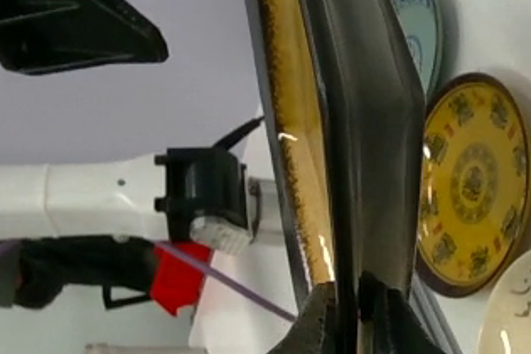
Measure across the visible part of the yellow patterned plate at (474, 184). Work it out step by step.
Physical span ≈ 14.2 cm
Edge pixels: (469, 293), (484, 75)
Span in the image = √((484 − 469)² + (293 − 75)²) = 219 px
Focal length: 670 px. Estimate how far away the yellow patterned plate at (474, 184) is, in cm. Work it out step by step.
Depth = focal length × physical span / span in the image = 670 × 14.2 / 219 = 43.4 cm
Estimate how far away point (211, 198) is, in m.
0.57
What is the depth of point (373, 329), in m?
0.12
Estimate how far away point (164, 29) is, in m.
0.80
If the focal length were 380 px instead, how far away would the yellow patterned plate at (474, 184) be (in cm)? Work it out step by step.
Depth = focal length × physical span / span in the image = 380 × 14.2 / 219 = 24.6 cm
